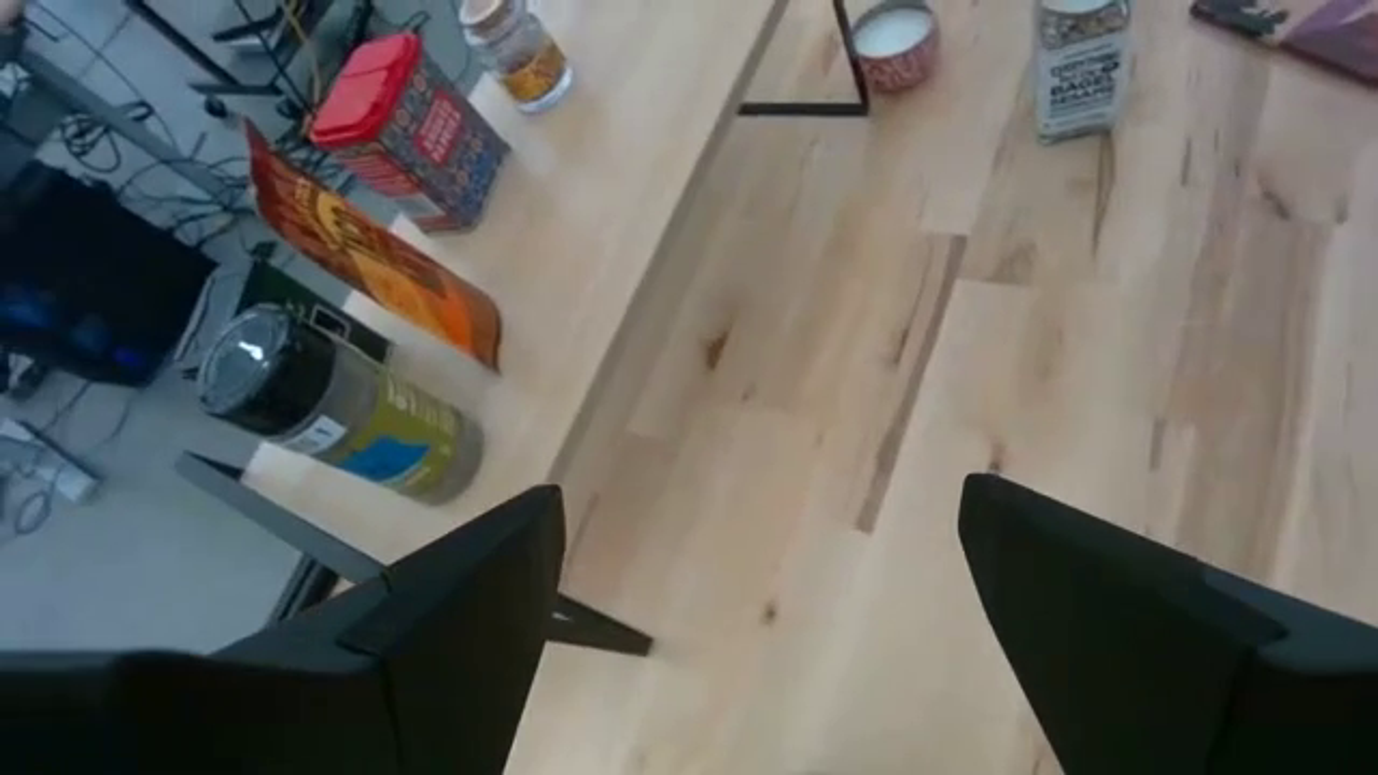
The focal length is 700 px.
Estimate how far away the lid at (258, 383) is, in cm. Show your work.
Real size ~ 4.0 cm
Endpoints: (233, 423), (298, 322)
Apparent size = sqrt((298 - 233)**2 + (423 - 322)**2) = 120 px
Distance from the camera = focal length * real size / apparent size = 700 * 4.0 / 120 = 23.3 cm
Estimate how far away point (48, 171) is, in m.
1.87
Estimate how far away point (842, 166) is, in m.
0.49
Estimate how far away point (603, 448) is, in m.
0.47
